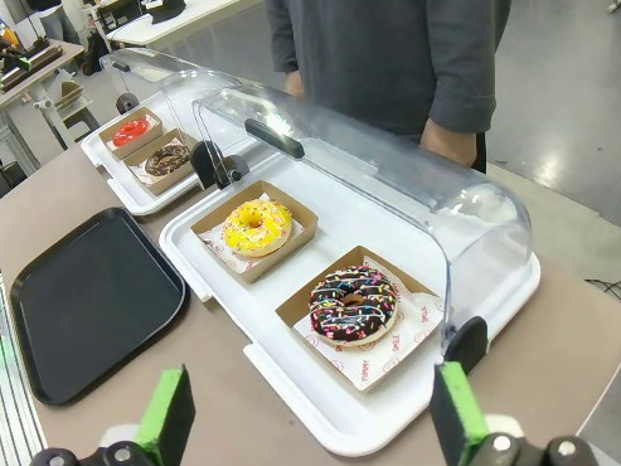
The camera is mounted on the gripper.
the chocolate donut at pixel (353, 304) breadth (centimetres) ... 9
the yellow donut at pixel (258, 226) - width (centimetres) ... 9
